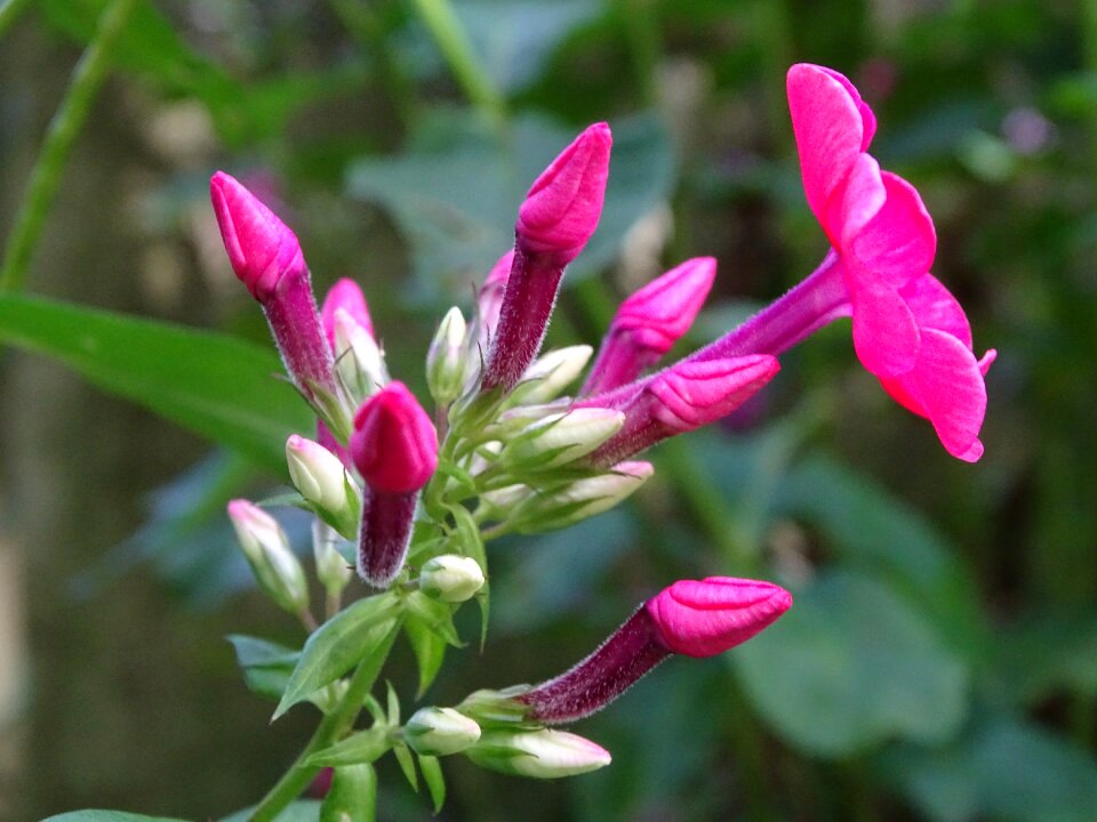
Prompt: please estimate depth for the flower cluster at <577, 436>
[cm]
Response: 12

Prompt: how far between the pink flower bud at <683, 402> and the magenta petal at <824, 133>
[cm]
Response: 2

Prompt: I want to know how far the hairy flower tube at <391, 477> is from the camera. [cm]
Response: 10

